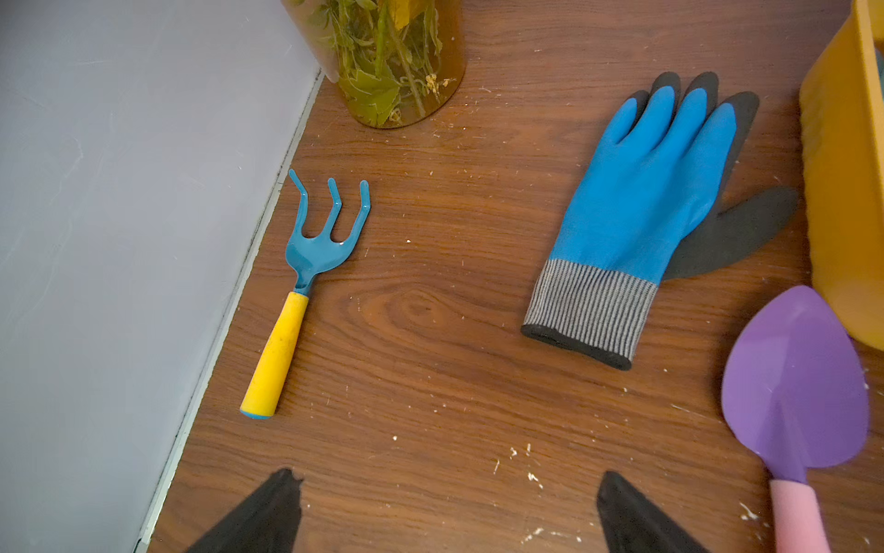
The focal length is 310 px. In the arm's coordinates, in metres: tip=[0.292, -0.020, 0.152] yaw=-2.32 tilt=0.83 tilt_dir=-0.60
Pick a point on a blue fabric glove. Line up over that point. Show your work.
Blue fabric glove: at (646, 194)
Spot straight below the gripper: (474, 443)
Offset right in the picture ≈ 0.140 m
Offset up in the picture ≈ 0.166 m
Picture right, in the arm's axes = (cos(yaw), sin(yaw)) = (cos(-2.32), sin(-2.32)) = (-0.681, -0.732)
Picture up, in the arm's axes = (-sin(yaw), cos(yaw)) = (0.732, -0.681)
Move = offset right × picture right + offset up × picture up = 0.140 × (-0.681, -0.732) + 0.166 × (0.732, -0.681) = (0.026, -0.216) m
New position = tip + move = (0.292, -0.020) + (0.026, -0.216) = (0.318, -0.236) m
Distance to move = √(0.026² + (-0.216)²) = 0.218 m
Lined up before the move (within 0.02 m)? 0.218 ≥ 0.02, so no
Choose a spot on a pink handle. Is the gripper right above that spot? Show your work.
Pink handle: at (796, 508)
Spot straight below the gripper: (474, 443)
Offset right in the picture ≈ 0.180 m
Offset up in the picture ≈ -0.029 m
Picture right, in the arm's axes = (cos(yaw), sin(yaw)) = (cos(-2.32), sin(-2.32)) = (-0.681, -0.732)
Picture up, in the arm's axes = (-sin(yaw), cos(yaw)) = (0.732, -0.681)
Move = offset right × picture right + offset up × picture up = 0.180 × (-0.681, -0.732) + (-0.029) × (0.732, -0.681) = (-0.144, -0.112) m
New position = tip + move = (0.292, -0.020) + (-0.144, -0.112) = (0.148, -0.132) m
Distance to move = √((-0.144)² + (-0.112)²) = 0.182 m
Lined up (within 0.02 m)? 0.182 ≥ 0.02, so no
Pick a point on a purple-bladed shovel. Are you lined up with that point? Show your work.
Purple-bladed shovel: at (793, 388)
Spot straight below the gripper: (474, 443)
Offset right in the picture ≈ 0.202 m
Offset up in the picture ≈ 0.031 m
Picture right, in the arm's axes = (cos(yaw), sin(yaw)) = (cos(-2.32), sin(-2.32)) = (-0.681, -0.732)
Picture up, in the arm's axes = (-sin(yaw), cos(yaw)) = (0.732, -0.681)
Move = offset right × picture right + offset up × picture up = 0.202 × (-0.681, -0.732) + 0.031 × (0.732, -0.681) = (-0.115, -0.169) m
New position = tip + move = (0.292, -0.020) + (-0.115, -0.169) = (0.177, -0.189) m
Distance to move = √((-0.115)² + (-0.169)²) = 0.204 m
Lined up (within 0.02 m)? 0.204 ≥ 0.02, so no
